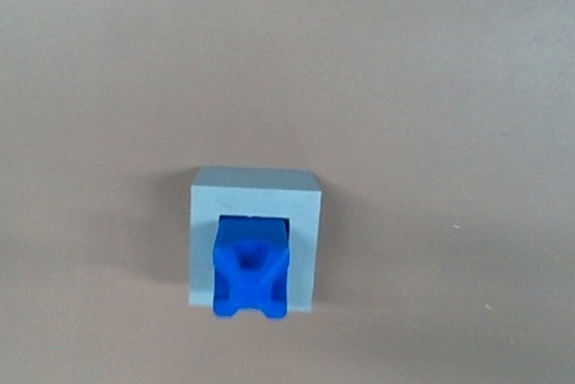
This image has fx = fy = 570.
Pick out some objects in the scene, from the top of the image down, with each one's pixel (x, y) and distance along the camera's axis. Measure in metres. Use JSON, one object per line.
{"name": "light blue block", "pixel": [294, 196], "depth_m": 0.392}
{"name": "blue plastic part", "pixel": [250, 255], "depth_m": 0.362}

